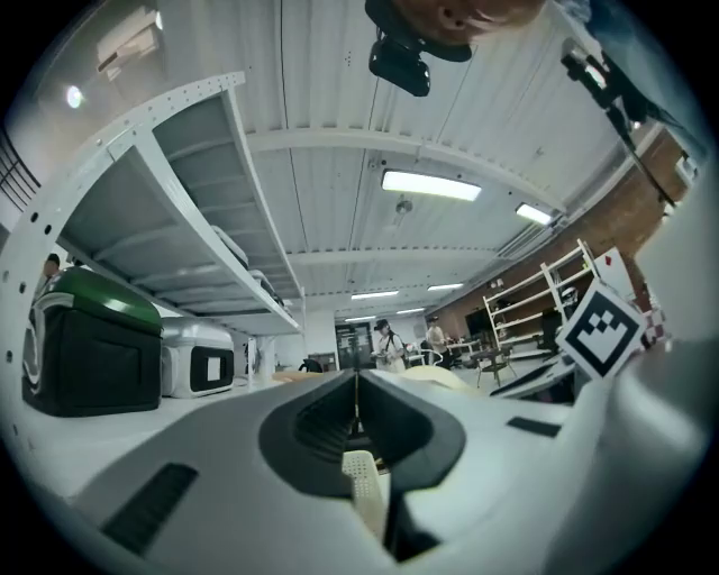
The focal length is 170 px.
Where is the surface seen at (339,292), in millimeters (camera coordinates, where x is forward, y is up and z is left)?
(4729, -140, 514)

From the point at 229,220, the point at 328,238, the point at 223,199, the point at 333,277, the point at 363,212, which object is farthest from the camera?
the point at 333,277

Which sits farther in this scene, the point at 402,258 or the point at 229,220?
the point at 402,258

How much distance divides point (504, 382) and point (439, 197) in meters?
3.431

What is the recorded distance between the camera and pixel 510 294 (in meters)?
3.778

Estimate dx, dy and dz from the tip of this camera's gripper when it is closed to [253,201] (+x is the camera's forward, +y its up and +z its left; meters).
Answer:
(0.567, 0.463, 0.504)

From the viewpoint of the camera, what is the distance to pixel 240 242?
2.999ft

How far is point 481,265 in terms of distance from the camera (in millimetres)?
4314

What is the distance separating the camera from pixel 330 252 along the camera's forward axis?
291.0cm

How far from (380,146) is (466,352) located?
6.104 meters

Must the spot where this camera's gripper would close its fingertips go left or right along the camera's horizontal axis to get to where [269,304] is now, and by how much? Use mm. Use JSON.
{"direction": "left", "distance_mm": 429}

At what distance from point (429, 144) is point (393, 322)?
5.157m

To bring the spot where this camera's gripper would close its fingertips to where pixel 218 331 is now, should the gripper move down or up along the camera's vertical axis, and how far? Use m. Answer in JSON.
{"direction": "down", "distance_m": 0.113}

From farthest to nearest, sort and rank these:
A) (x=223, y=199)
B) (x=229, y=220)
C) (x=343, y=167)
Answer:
(x=343, y=167) > (x=229, y=220) > (x=223, y=199)

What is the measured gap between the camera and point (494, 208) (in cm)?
226.7

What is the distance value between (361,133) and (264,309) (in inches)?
62.61

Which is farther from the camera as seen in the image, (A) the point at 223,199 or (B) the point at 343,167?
(B) the point at 343,167

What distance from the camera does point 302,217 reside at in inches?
82.80

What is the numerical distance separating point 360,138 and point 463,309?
17.893 ft

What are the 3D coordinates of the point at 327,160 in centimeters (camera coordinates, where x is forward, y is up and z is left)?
(144.9, 128.4, 30.7)

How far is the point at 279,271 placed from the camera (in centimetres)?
130.2

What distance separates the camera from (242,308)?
2.765 feet

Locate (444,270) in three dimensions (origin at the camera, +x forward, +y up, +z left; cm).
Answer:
(427.0, 47.5, -233.0)

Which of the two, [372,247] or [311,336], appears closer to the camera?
[372,247]

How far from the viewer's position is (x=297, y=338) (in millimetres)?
5029

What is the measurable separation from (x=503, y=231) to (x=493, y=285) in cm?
173.0

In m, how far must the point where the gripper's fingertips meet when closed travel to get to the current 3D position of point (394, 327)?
5.789
